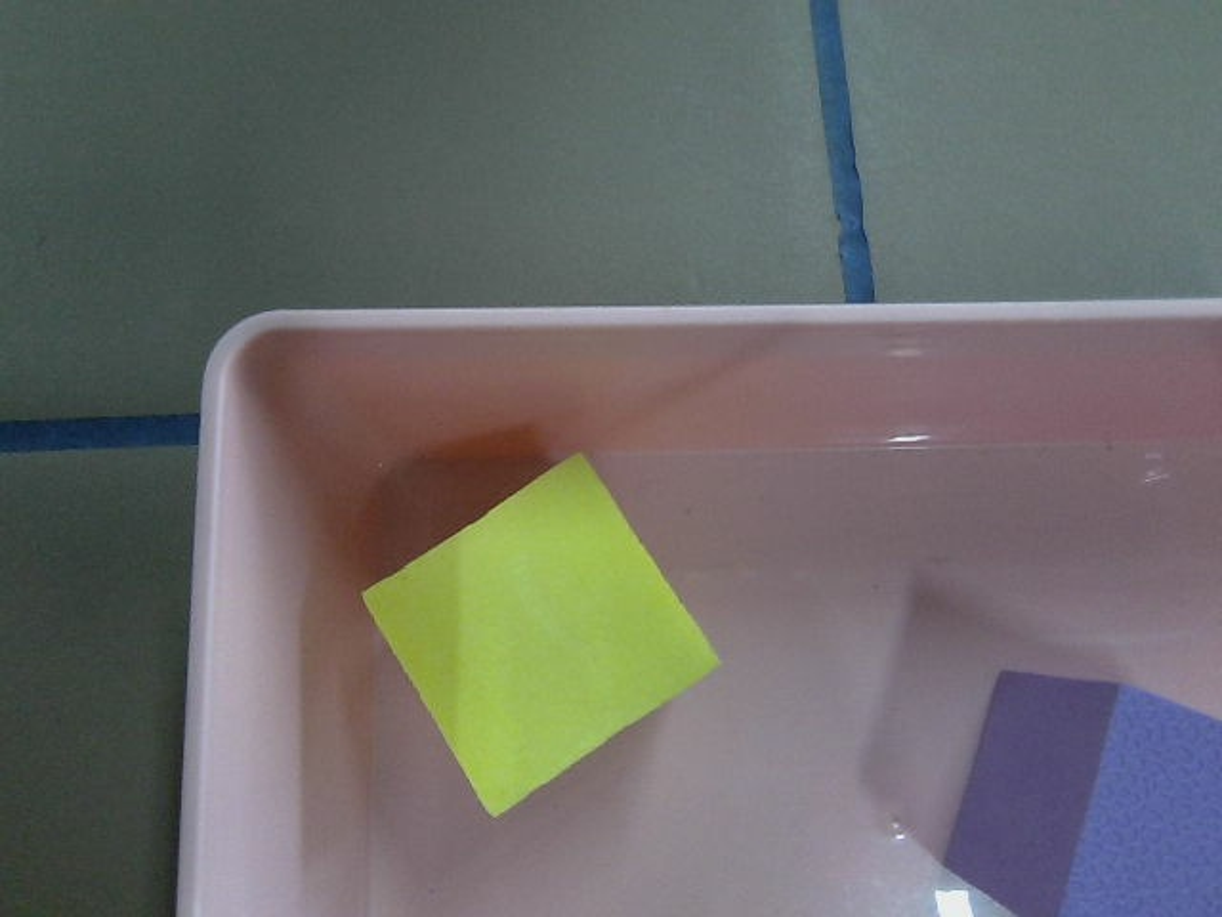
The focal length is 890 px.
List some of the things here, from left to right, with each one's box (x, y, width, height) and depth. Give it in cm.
1. pink plastic bin: [178, 300, 1044, 617], 27.7 cm
2. yellow-green cube: [365, 455, 355, 361], 21.1 cm
3. purple foam block: [945, 672, 277, 245], 20.8 cm

